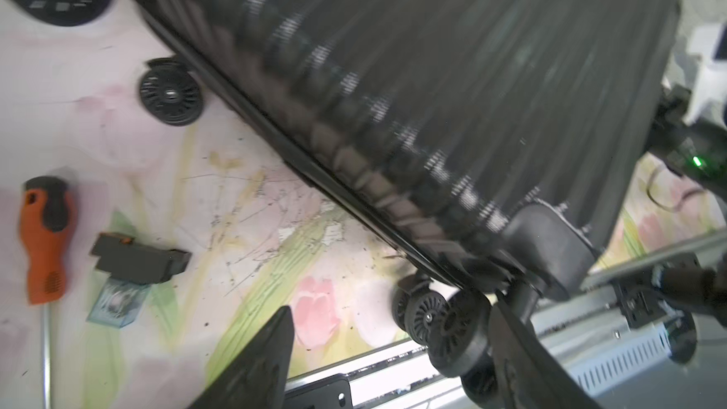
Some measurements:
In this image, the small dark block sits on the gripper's left.
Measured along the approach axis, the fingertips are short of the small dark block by 13.0 centimeters.
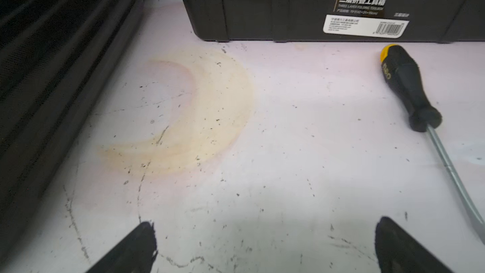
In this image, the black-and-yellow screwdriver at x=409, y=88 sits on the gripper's right.
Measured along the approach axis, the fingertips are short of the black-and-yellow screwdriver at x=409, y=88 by 11.6 centimeters.
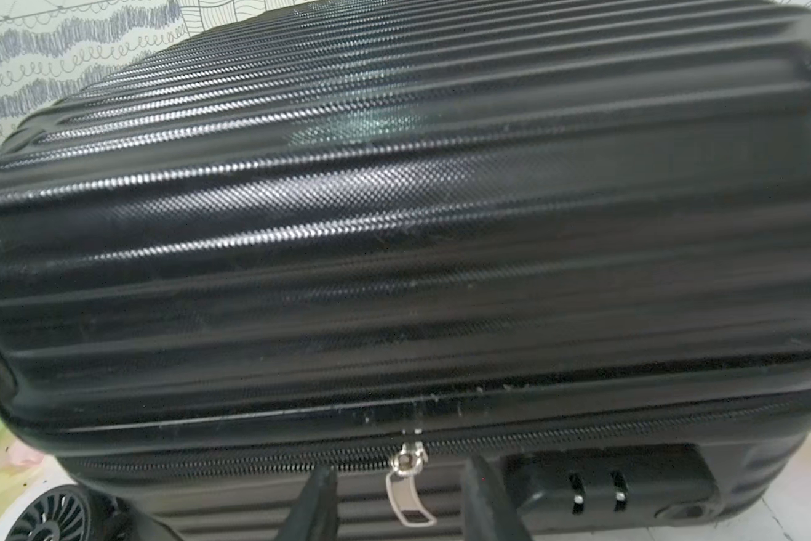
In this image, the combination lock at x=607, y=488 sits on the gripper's right.
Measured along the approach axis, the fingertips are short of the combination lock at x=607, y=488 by 4.4 centimeters.
